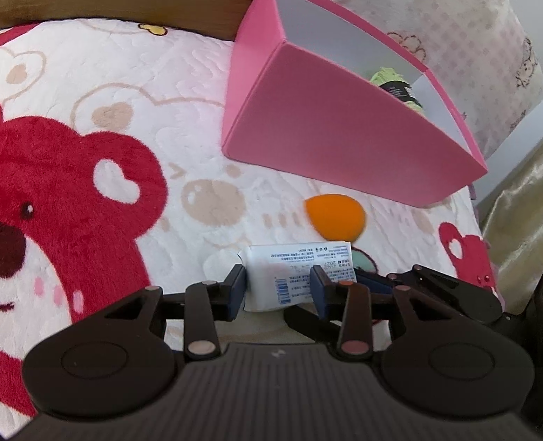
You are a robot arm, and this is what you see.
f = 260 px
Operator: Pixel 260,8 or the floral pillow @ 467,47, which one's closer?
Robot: pixel 260,8
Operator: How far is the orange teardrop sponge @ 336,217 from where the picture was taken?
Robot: 19.9 centimeters
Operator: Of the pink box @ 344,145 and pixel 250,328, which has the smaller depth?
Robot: pixel 250,328
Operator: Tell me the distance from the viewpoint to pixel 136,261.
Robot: 14.1 centimeters
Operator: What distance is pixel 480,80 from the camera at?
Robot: 31.2 centimeters
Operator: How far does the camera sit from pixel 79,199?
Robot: 13.5 centimeters
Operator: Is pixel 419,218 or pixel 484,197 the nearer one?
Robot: pixel 419,218
